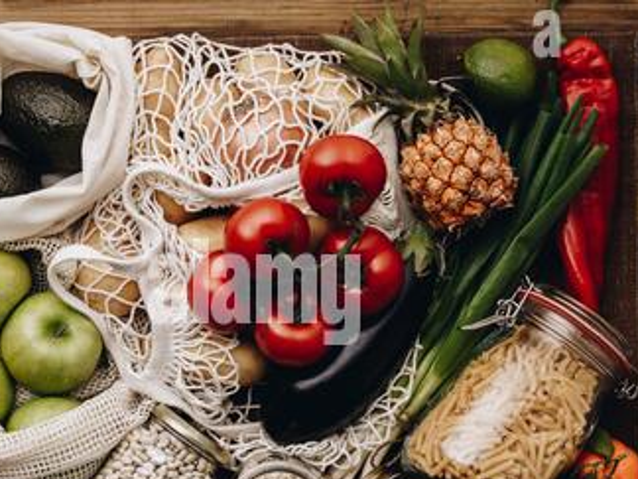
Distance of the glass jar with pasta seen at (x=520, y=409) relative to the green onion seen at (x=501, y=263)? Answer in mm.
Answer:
109
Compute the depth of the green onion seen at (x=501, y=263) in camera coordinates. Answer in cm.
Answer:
111.1
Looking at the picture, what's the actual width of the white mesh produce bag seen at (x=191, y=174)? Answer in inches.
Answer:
10.8
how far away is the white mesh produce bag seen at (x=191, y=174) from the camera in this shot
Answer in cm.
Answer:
111.7
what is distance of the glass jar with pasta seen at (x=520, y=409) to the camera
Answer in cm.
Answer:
107.8
